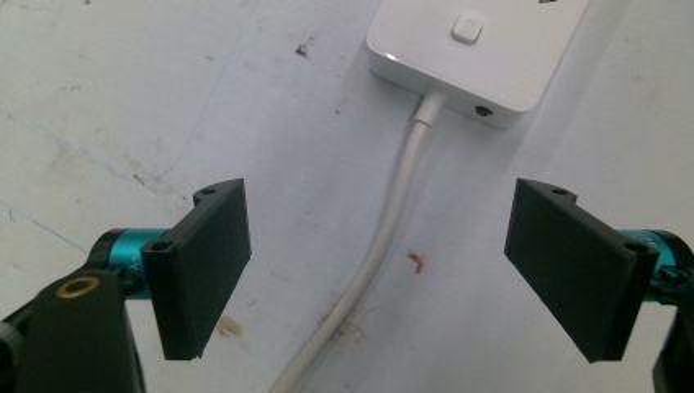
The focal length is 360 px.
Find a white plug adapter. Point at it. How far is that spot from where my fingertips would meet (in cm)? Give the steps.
Where the fingertips would meet: pixel (379, 216), depth ≈ 11.2 cm
White plug adapter: pixel (470, 48), depth ≈ 16.2 cm
Ahead = object depth − fingertip depth = 16.2 − 11.2 = 5.0 cm
Right of the fingertips ≈ 4.7 cm
Down from the fingertips ≈ -7.4 cm
Distance = √(ahead² + right² + down²) = √(5.0² + 4.7² + (-7.4)²) = 10.1 cm
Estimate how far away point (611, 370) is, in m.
0.168
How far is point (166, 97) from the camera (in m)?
0.218
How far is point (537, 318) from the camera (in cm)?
17.5
